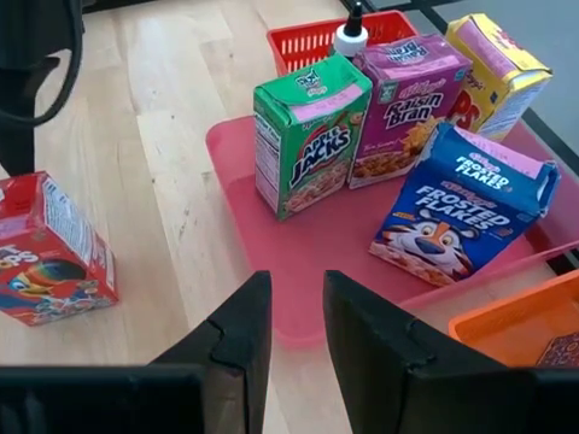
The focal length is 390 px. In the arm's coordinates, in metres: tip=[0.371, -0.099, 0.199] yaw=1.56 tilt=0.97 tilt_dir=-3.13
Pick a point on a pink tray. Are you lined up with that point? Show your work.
Pink tray: at (319, 241)
Where the gripper would land if lowered straight down: (280, 408)
Gap right in the picture ~ 0.037 m
Gap up in the picture ~ 0.130 m
Picture right, in the arm's axes = (cos(yaw), sin(yaw)) = (cos(1.56), sin(1.56)) = (0.011, 1.000)
Picture up, in the arm's axes = (-sin(yaw), cos(yaw)) = (-1.000, 0.011)
Move = gap right * picture right + gap up * picture up = 0.037 * (0.011, 1.000) + 0.130 * (-1.000, 0.011) = (-0.130, 0.038) m
Goal = tip + move = (0.371, -0.099) + (-0.130, 0.038) = (0.241, -0.061) m
Length of the move = sqrt((-0.130)**2 + 0.038**2) = 0.135 m
Lined up (within 0.02 m)? 0.135 >= 0.02, so no
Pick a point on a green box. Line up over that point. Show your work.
Green box: at (310, 104)
Where the gripper would land if lowered straight down: (280, 408)
Gap right in the picture ~ 0.021 m
Gap up in the picture ~ 0.162 m
Picture right, in the arm's axes = (cos(yaw), sin(yaw)) = (cos(1.56), sin(1.56)) = (0.011, 1.000)
Picture up, in the arm's axes = (-sin(yaw), cos(yaw)) = (-1.000, 0.011)
Move = gap right * picture right + gap up * picture up = 0.021 * (0.011, 1.000) + 0.162 * (-1.000, 0.011) = (-0.162, 0.023) m
Goal = tip + move = (0.371, -0.099) + (-0.162, 0.023) = (0.209, -0.076) m
Length of the move = sqrt((-0.162)**2 + 0.023**2) = 0.164 m
Lined up already (within 0.02 m)? 0.164 >= 0.02, so no
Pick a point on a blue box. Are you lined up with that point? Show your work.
Blue box: at (477, 192)
Where the gripper would land if lowered straight down: (280, 408)
Gap right in the picture ~ 0.111 m
Gap up in the picture ~ 0.092 m
Picture right, in the arm's axes = (cos(yaw), sin(yaw)) = (cos(1.56), sin(1.56)) = (0.011, 1.000)
Picture up, in the arm's axes = (-sin(yaw), cos(yaw)) = (-1.000, 0.011)
Move = gap right * picture right + gap up * picture up = 0.111 * (0.011, 1.000) + 0.092 * (-1.000, 0.011) = (-0.091, 0.112) m
Goal = tip + move = (0.371, -0.099) + (-0.091, 0.112) = (0.280, 0.013) m
Length of the move = sqrt((-0.091)**2 + 0.112**2) = 0.144 m
Lined up (within 0.02 m)? 0.144 >= 0.02, so no
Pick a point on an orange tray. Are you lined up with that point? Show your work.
Orange tray: at (509, 329)
Where the gripper would land if lowered straight down: (280, 408)
Gap right in the picture ~ 0.173 m
Gap up in the picture ~ 0.053 m
Picture right, in the arm's axes = (cos(yaw), sin(yaw)) = (cos(1.56), sin(1.56)) = (0.011, 1.000)
Picture up, in the arm's axes = (-sin(yaw), cos(yaw)) = (-1.000, 0.011)
Move = gap right * picture right + gap up * picture up = 0.173 * (0.011, 1.000) + 0.053 * (-1.000, 0.011) = (-0.051, 0.174) m
Goal = tip + move = (0.371, -0.099) + (-0.051, 0.174) = (0.320, 0.075) m
Length of the move = sqrt((-0.051)**2 + 0.174**2) = 0.181 m
Lined up (within 0.02 m)? 0.181 >= 0.02, so no
